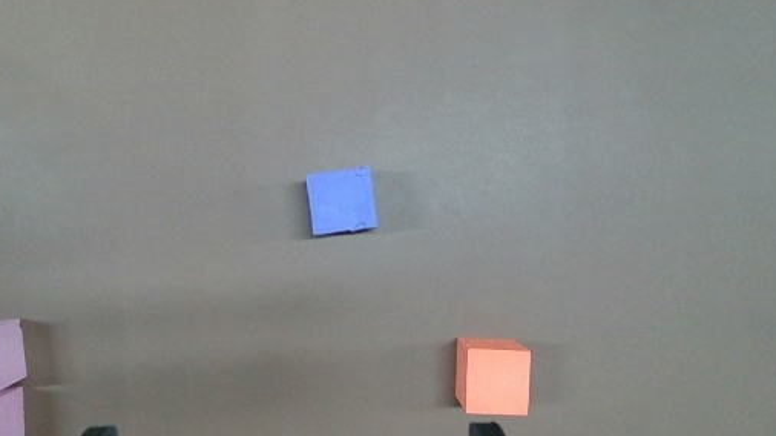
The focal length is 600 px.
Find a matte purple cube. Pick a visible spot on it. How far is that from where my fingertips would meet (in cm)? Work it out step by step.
Where the fingertips would meet: at (295, 433), depth: about 16.4 cm
Matte purple cube: at (339, 195), depth: about 56.6 cm
Ahead = object depth - fingertip depth = 56.6 - 16.4 = 40.2 cm
Right of the fingertips: about 1.6 cm
Down from the fingertips: about -8.0 cm
Straight-line distance = sqrt(ahead^2 + right^2 + down^2) = sqrt(40.2^2 + 1.6^2 + (-8.0)^2) = 41.0 cm
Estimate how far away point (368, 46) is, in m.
0.62
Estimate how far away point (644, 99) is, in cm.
61.4
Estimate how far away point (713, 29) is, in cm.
61.2
